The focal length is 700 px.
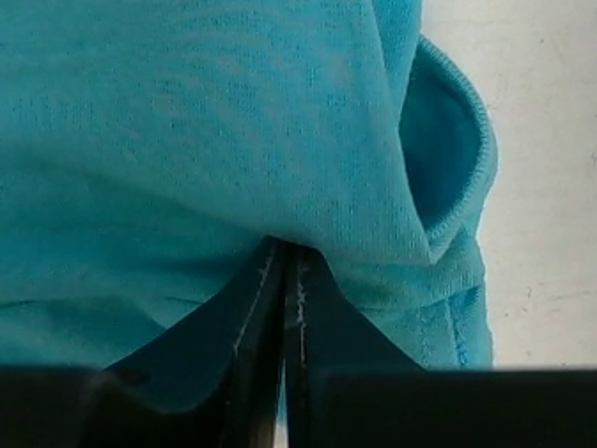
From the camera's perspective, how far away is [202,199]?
0.136 m

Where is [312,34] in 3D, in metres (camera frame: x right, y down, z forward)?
(0.003, -0.035, 0.126)

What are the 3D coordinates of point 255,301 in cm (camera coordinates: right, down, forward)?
(-0.6, 1.2, 10.6)

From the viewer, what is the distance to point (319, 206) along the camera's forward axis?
13.3 cm

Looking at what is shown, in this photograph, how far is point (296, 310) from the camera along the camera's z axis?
4.05 inches

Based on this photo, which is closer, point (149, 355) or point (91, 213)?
point (149, 355)

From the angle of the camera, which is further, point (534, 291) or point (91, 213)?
point (534, 291)

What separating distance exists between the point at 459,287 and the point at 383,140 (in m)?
0.042

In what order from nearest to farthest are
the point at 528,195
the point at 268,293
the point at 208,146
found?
the point at 268,293 → the point at 208,146 → the point at 528,195

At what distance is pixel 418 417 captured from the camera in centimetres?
3.4

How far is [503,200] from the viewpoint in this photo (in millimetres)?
161

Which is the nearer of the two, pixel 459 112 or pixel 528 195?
pixel 459 112

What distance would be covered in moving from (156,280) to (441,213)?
2.35 inches

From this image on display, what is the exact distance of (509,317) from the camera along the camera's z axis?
0.575 feet

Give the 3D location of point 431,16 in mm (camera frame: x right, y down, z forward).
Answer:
(27, -43, 140)

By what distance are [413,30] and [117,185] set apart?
0.065 metres

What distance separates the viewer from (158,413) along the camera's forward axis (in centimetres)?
4.4

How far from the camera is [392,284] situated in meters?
0.146

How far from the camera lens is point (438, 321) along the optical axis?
153mm

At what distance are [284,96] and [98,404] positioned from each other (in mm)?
100

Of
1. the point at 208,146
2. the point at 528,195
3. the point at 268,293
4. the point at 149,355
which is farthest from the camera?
the point at 528,195

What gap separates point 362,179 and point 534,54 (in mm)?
51
